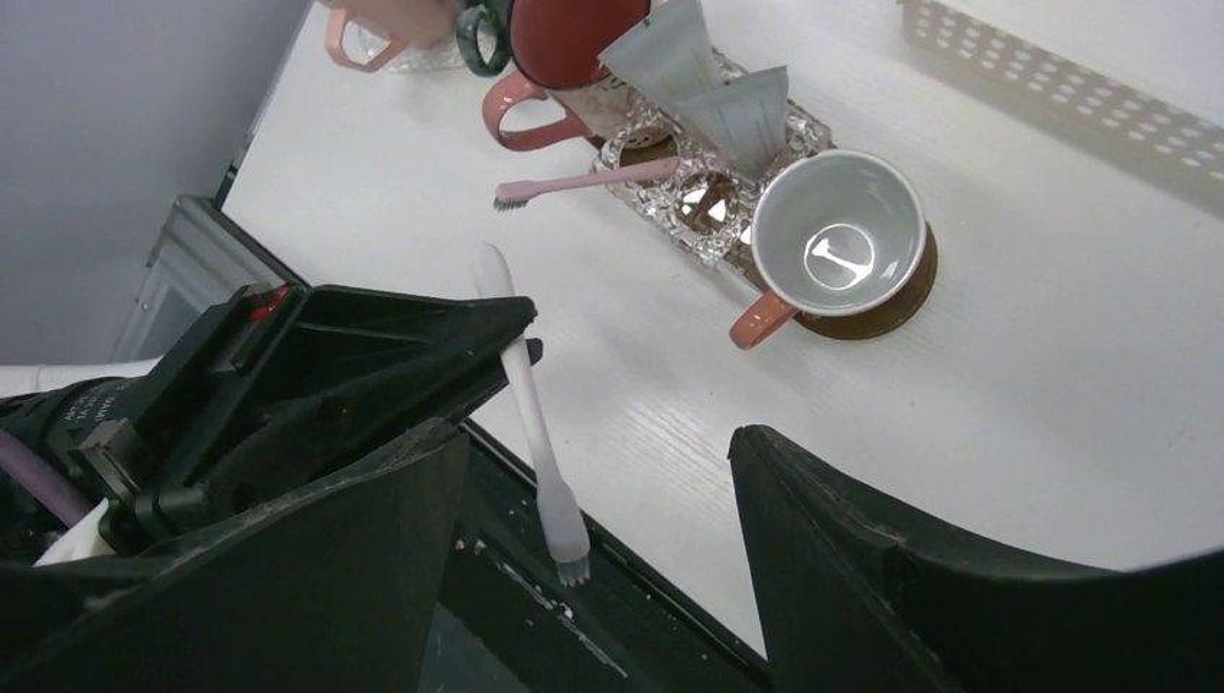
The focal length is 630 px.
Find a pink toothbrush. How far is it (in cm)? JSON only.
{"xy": [516, 194], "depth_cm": 33.1}
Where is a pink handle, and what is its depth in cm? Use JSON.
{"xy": [511, 90], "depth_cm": 36.2}
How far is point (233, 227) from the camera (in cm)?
63.6
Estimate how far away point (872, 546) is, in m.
0.071
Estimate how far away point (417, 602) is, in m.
0.109
